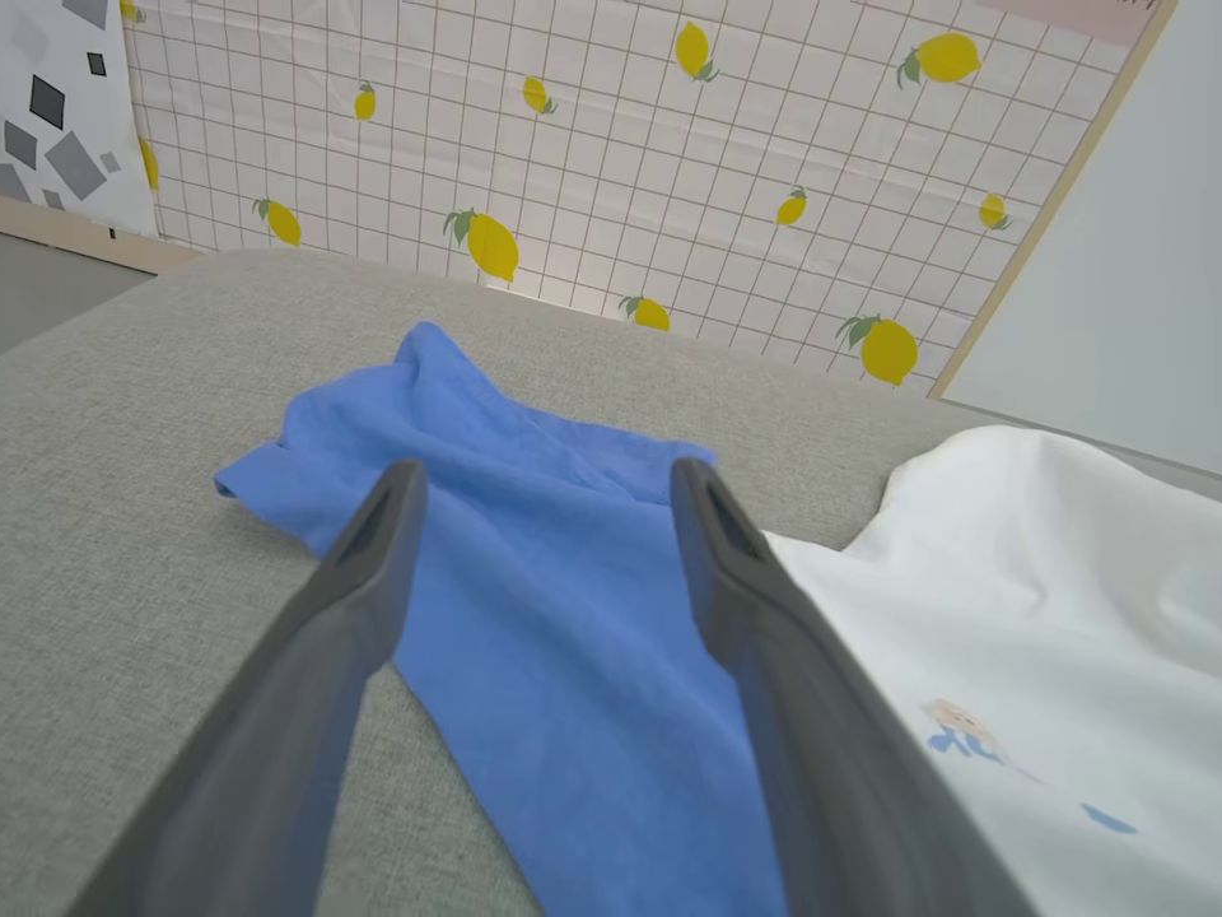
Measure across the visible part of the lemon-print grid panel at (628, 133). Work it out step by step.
Physical size ≈ 124.0 cm
Edge pixels: (124, 33), (1044, 217)
Size in pixels = sqrt((1044 - 124)^2 + (217 - 33)^2) = 938 px
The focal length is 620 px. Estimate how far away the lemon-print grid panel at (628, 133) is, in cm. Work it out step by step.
Depth = focal length * physical size / size in pixels = 620 * 124.0 / 938 = 82.0 cm
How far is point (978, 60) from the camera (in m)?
0.670
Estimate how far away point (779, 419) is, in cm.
33.2
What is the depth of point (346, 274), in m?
0.412
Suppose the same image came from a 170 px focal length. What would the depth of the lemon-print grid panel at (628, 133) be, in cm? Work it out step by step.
Depth = focal length * physical size / size in pixels = 170 * 124.0 / 938 = 22.5 cm
